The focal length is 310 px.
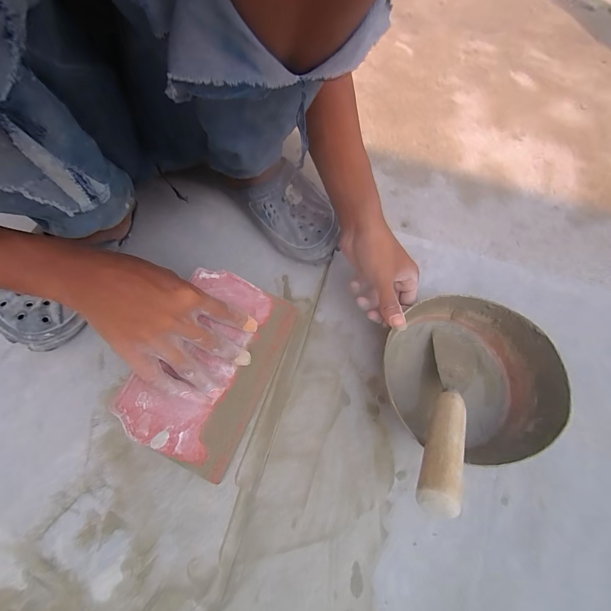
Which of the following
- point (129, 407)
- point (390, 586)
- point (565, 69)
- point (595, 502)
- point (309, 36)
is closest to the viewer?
point (309, 36)

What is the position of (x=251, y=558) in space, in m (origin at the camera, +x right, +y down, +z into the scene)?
(-0.055, 0.258, 0.317)

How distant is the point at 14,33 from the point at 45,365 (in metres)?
0.36

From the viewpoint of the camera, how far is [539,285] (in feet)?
1.52

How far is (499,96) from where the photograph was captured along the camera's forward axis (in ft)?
2.17

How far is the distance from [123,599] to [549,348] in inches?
19.97

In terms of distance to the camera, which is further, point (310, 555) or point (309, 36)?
point (310, 555)

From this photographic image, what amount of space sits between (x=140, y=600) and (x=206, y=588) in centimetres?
6.1

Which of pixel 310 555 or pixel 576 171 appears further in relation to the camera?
pixel 576 171

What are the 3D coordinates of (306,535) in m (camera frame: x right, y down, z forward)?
(0.001, 0.242, 0.327)

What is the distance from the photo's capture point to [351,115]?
361 mm

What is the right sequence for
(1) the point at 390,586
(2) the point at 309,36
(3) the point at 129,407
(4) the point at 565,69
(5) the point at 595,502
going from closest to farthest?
(2) the point at 309,36 < (3) the point at 129,407 < (1) the point at 390,586 < (5) the point at 595,502 < (4) the point at 565,69

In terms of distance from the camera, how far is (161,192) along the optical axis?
0.46 meters

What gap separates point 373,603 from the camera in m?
0.31

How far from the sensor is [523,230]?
0.50 metres

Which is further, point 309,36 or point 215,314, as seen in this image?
point 215,314

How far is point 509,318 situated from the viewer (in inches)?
14.69

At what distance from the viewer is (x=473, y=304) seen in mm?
387

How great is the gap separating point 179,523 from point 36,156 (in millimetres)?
347

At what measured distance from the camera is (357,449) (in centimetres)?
36.2

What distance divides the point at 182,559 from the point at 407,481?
0.25 metres

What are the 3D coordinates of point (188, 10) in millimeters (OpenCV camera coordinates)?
(-61, -155, 163)

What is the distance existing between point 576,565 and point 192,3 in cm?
58.3
